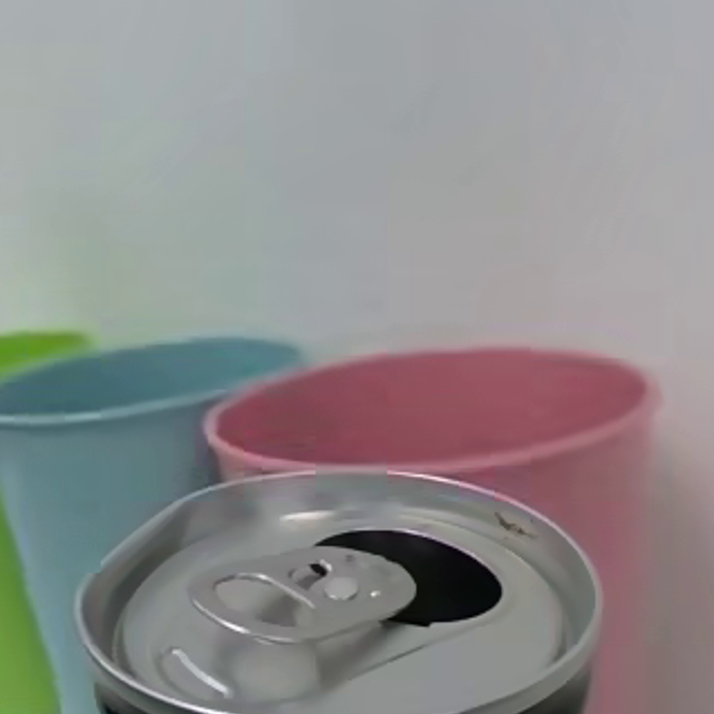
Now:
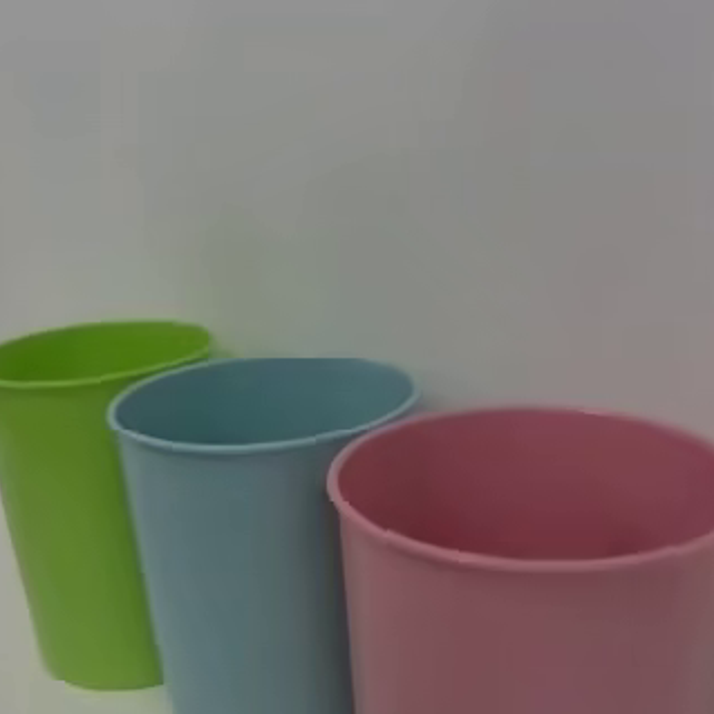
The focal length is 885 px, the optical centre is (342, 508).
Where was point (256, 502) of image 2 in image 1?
[132, 472]
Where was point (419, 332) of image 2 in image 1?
[296, 302]
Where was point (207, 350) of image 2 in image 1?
[78, 350]
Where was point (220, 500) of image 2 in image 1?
[93, 474]
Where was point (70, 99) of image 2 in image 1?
out of view
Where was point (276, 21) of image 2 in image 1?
[117, 0]
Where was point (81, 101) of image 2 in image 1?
out of view
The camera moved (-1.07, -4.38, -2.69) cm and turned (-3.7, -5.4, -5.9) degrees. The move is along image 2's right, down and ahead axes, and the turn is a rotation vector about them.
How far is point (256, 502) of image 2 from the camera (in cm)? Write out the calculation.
In image 1: (132, 472)
Lens distortion: small
Without the rotation = (132, 472) rotated by (3.7, 5.4, 5.9) degrees = (225, 399)
Parallax in y = 399 - 502 = -103 px
Pixels from centre = 399 - 508 = -109 px
Depth = (focal length * move down - pixels from centre * move ahead) / parallax = (885 * (-4.38) - (-109) * (-2.69)) / (-103) = (-3876.3 - 293.21) / (-103) = -4169.51 / (-103) = 40.5 cm
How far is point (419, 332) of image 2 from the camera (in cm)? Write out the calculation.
In image 1: (296, 302)
Lens distortion: small
Without the rotation = (296, 302) rotated by (3.7, 5.4, 5.9) degrees = (404, 241)
Parallax in y = 241 - 332 = -91 px
Pixels from centre = 241 - 508 = -267 px
Depth = (focal length * move down - pixels from centre * move ahead) / parallax = (885 * (-4.38) - (-267) * (-2.69)) / (-91) = (-3876.3 - 718.23) / (-91) = -4594.53 / (-91) = 50.5 cm
